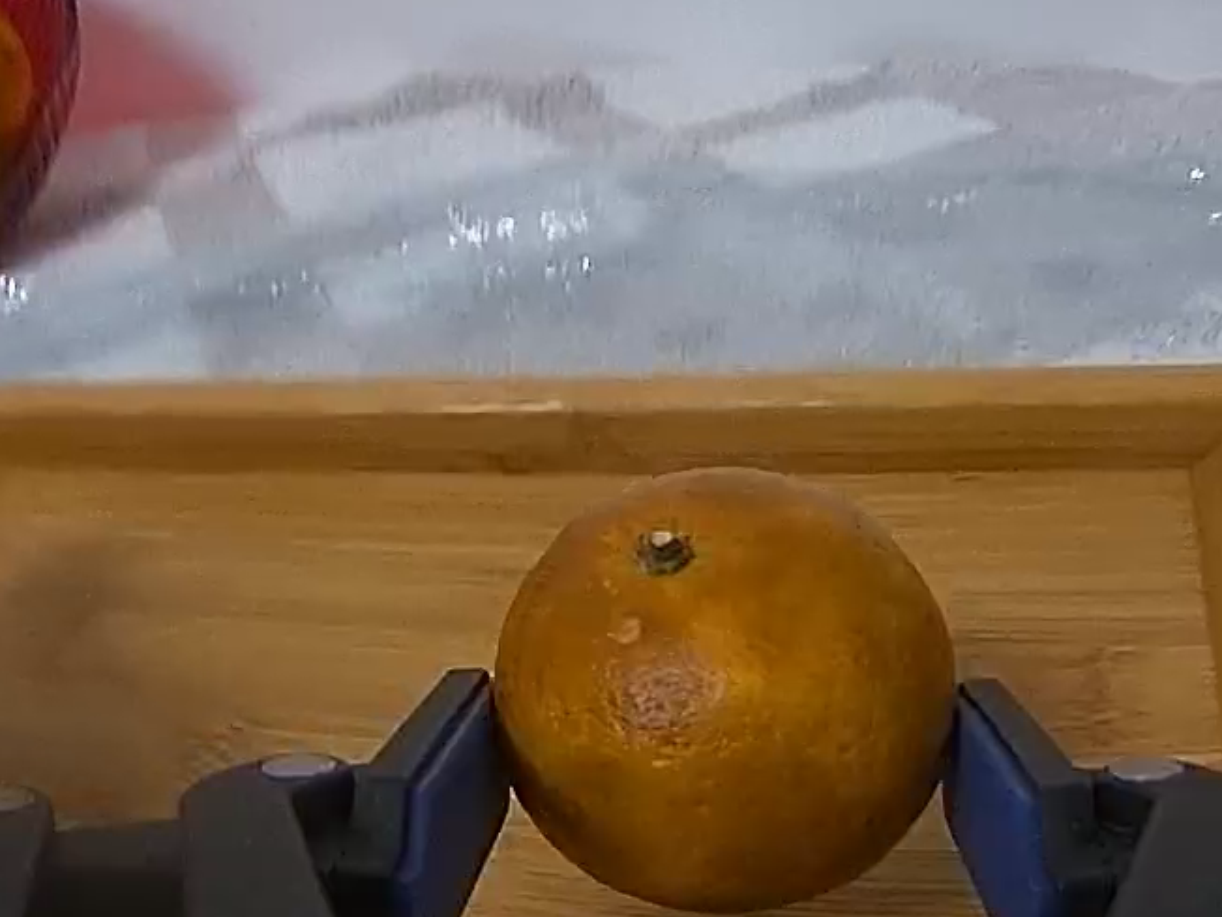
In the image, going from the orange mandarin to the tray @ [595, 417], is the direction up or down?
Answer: up
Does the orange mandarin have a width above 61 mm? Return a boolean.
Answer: False
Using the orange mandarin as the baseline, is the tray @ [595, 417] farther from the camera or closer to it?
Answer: farther
